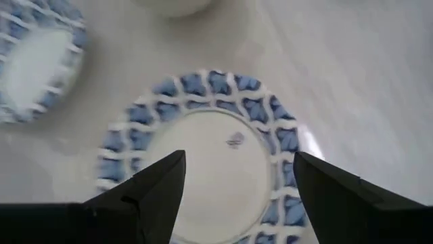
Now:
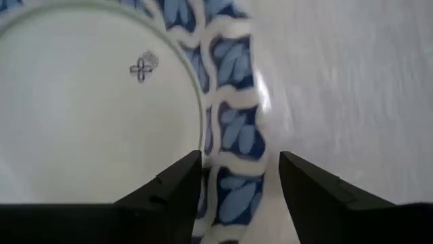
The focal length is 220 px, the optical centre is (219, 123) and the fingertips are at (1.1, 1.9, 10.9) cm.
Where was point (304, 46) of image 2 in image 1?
[332, 128]
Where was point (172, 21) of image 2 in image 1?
[254, 118]
